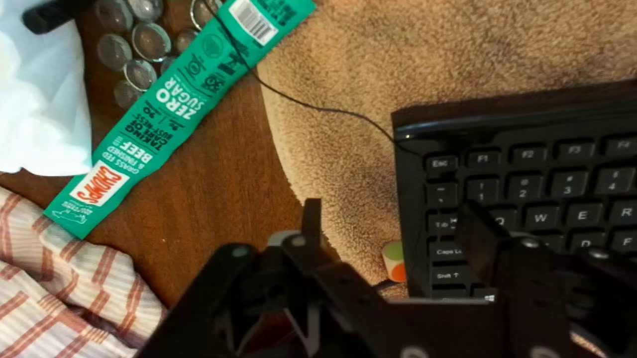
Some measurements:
The real-world distance between the spot at pixel (591, 143) and the spot at pixel (90, 165) is approximately 25.9cm.
Looking at the spot at pixel (585, 109) and the spot at pixel (228, 193), the camera sits closer to the spot at pixel (585, 109).
Between the spot at pixel (591, 143) and the spot at pixel (141, 246), the more distant from the lens is the spot at pixel (141, 246).
